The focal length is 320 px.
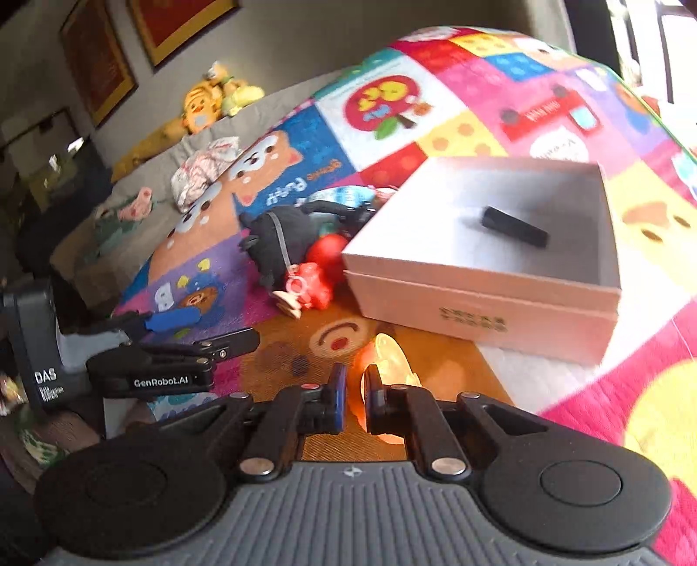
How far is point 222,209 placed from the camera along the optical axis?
1.619 feet

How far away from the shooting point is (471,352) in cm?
22.7

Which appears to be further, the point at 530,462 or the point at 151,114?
the point at 151,114

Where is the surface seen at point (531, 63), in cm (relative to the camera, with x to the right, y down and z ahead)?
(30.5, -39.3, 38.4)

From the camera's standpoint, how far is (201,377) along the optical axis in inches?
6.54

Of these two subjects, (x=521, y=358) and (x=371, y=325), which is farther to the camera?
(x=371, y=325)

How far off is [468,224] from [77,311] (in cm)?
223.1

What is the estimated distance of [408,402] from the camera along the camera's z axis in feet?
0.294

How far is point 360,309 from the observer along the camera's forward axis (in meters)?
0.284

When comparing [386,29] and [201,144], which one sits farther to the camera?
[201,144]

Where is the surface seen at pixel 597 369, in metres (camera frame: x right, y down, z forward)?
(0.170, 0.052, 0.174)

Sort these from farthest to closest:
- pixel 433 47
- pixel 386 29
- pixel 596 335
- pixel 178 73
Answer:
pixel 178 73 > pixel 386 29 > pixel 433 47 > pixel 596 335

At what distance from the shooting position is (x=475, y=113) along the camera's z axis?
0.398m

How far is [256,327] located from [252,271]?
0.122 metres

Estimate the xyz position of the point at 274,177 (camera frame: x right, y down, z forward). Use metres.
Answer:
(-0.124, -0.188, 0.488)

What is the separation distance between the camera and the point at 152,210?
1.531 meters

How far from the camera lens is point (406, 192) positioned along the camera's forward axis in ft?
1.006

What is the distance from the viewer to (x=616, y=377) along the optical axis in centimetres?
16.3

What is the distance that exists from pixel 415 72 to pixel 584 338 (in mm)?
501

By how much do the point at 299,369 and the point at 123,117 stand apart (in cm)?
238.8

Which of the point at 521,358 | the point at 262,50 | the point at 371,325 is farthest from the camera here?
the point at 262,50

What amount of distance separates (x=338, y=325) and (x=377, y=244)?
0.080m

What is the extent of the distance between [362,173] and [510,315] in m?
0.331
